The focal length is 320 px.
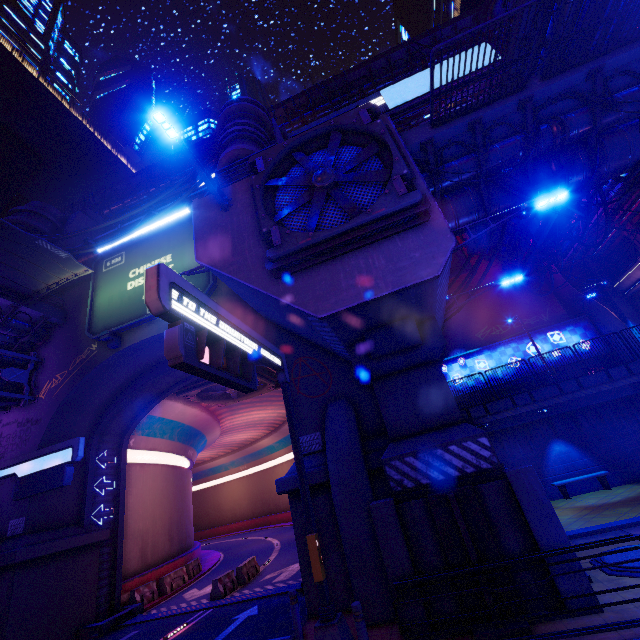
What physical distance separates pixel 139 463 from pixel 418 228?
23.5 meters

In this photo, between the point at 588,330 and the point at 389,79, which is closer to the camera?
the point at 588,330

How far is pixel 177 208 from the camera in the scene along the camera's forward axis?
2430 cm

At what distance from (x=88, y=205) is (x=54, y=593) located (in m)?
48.9

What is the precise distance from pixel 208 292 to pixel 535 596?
15.1 m

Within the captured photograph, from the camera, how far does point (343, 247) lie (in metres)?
8.45

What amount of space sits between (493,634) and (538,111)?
45.1ft

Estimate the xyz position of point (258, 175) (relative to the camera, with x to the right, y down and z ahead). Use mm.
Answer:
(-1833, -4307, 9539)

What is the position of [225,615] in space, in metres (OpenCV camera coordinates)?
(-3.73, 11.66, 12.62)

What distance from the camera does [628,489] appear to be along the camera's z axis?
47.2ft

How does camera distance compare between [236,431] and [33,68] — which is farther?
[33,68]

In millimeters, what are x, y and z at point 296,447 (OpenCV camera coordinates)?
(-629, 3415, 8570)

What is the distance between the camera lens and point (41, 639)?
13227 millimetres

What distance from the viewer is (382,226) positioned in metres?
7.88

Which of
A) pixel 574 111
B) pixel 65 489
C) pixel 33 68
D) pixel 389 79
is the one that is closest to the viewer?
pixel 574 111

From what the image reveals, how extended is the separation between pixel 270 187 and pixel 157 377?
14.0 metres

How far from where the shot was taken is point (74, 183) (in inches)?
2694

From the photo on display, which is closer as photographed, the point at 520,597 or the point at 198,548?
the point at 520,597

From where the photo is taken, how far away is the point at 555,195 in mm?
8352

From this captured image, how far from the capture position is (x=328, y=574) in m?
9.97

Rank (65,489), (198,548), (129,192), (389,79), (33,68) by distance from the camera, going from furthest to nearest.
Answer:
(33,68)
(129,192)
(389,79)
(198,548)
(65,489)

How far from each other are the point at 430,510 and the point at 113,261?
785 inches

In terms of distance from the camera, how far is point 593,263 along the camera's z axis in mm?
31344
